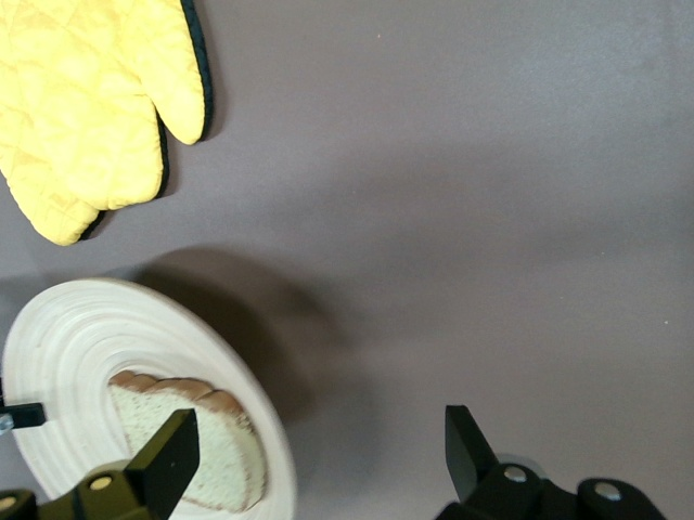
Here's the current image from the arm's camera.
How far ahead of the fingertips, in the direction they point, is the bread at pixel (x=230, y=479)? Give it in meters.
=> Approximately 0.137 m.
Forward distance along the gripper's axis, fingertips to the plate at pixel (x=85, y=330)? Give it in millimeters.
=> Approximately 193 mm.
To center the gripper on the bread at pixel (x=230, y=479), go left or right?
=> Left.
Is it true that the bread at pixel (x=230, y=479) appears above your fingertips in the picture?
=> No.
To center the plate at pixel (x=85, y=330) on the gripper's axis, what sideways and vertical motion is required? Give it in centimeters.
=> 21.3 cm left, 2.2 cm down.
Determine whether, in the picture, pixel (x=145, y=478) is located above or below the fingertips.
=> Below.
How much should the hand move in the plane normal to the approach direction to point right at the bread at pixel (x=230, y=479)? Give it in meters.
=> 0.078 m left, 0.121 m down.
